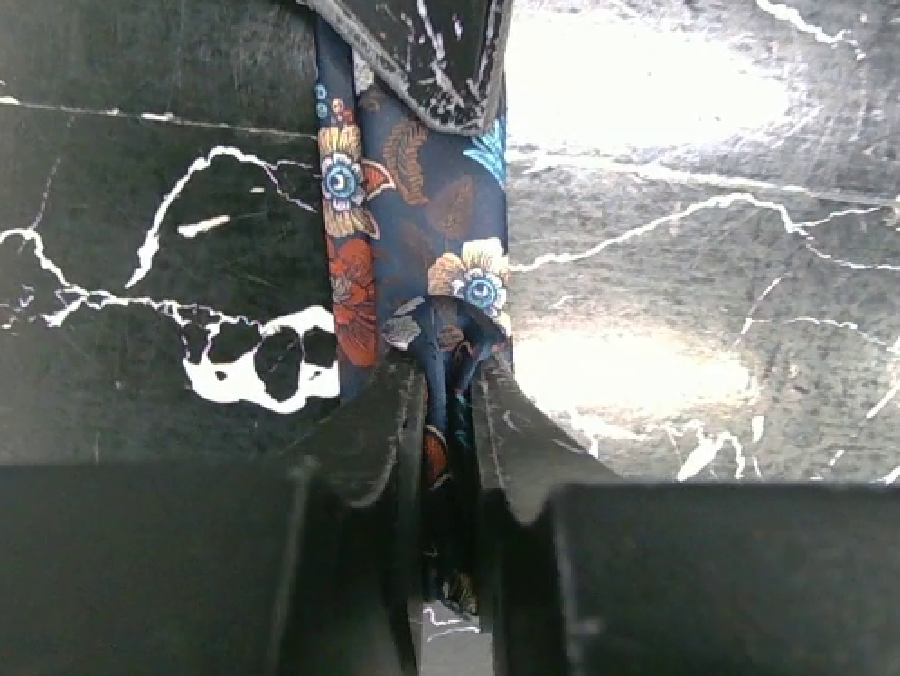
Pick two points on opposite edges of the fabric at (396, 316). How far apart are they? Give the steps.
Physical size ~ 3.8 cm
Endpoints: (334, 318), (506, 314)
Size in the image = sqrt((506 - 334)**2 + (318 - 314)**2) = 172 px
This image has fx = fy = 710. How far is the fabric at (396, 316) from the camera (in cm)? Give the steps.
Depth = focal length * physical size / size in the image = 710 * 3.8 / 172 = 15.7 cm
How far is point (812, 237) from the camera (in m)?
0.17
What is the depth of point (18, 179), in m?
0.15
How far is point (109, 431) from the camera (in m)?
0.16
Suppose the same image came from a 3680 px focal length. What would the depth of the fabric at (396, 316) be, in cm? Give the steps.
Depth = focal length * physical size / size in the image = 3680 * 3.8 / 172 = 81.3 cm
